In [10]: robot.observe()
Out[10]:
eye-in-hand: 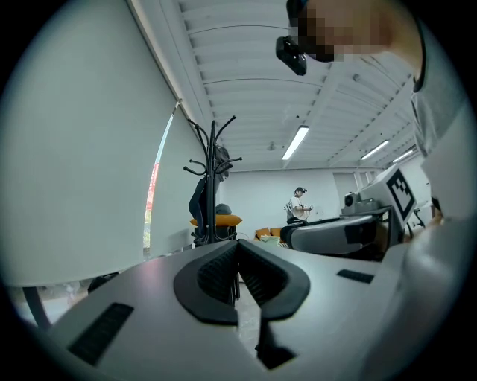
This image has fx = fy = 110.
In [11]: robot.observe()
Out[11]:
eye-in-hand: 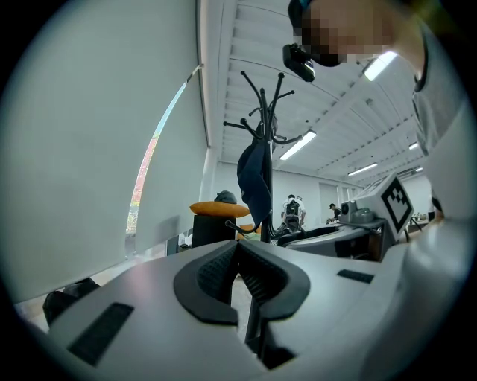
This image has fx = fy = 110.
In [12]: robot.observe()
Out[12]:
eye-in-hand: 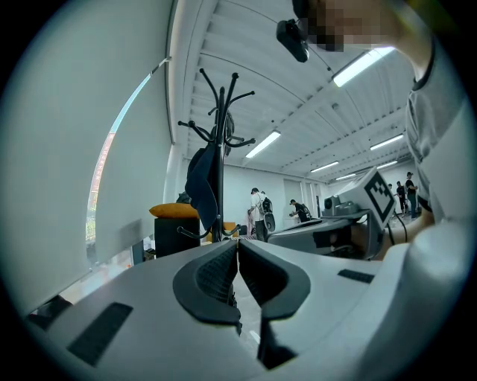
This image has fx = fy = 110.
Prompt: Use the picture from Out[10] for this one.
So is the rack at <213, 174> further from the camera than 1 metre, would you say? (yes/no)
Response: no

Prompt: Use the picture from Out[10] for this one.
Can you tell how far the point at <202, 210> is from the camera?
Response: About 0.51 metres from the camera.

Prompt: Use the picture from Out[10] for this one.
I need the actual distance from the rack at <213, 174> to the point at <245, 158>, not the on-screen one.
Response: 2.99 metres or so.

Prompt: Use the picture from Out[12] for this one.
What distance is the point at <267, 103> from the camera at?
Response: Roughly 1.69 metres.

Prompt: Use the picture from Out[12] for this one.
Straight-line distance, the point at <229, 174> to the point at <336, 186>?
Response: Straight line: 4.91 metres.

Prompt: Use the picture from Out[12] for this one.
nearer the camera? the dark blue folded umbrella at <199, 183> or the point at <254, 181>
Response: The dark blue folded umbrella at <199, 183> is nearer.

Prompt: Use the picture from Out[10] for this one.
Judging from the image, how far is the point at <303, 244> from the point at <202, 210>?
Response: Looks like 0.47 metres.

